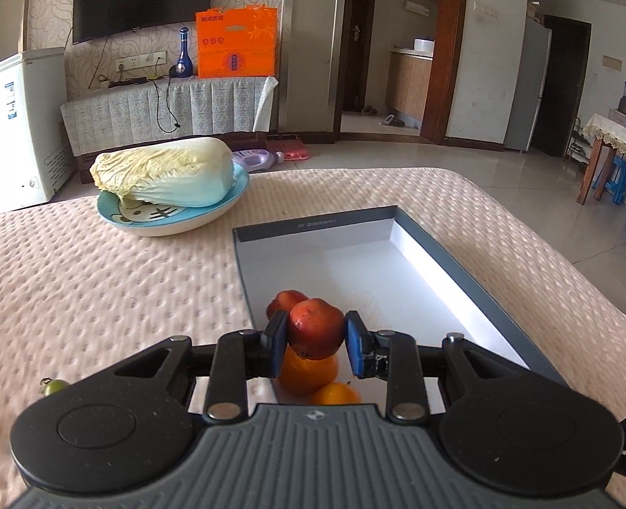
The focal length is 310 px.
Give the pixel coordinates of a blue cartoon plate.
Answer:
(122, 221)

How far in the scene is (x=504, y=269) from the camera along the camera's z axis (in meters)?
0.311

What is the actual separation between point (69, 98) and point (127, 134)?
65.7cm

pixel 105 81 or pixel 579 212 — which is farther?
pixel 579 212

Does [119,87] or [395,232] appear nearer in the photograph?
[395,232]

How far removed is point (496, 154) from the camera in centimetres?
251.5

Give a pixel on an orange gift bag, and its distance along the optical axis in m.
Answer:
(235,41), 1.246 m

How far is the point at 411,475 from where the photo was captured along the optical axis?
1.69 inches

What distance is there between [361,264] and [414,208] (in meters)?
0.165

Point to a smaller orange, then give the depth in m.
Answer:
(334,394), 0.161 m

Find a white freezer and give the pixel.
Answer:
(24, 124)

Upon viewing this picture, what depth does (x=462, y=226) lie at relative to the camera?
383 mm

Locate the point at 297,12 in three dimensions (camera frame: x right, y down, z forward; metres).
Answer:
(-0.104, -1.500, 1.510)

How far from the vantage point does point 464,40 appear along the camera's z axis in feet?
5.993

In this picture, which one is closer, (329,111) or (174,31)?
(174,31)

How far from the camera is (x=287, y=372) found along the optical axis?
177 millimetres

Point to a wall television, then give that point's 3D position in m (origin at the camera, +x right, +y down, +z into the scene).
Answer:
(140,8), at (-1.032, -1.438, 1.184)

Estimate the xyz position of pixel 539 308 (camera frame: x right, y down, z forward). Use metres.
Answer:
(0.236, 0.059, 0.260)

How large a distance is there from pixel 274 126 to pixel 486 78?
74.20 inches

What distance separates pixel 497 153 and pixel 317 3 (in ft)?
7.144

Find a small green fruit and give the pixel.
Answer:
(53, 386)

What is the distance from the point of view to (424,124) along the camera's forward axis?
247.8 centimetres

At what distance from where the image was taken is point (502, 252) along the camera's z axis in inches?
13.32
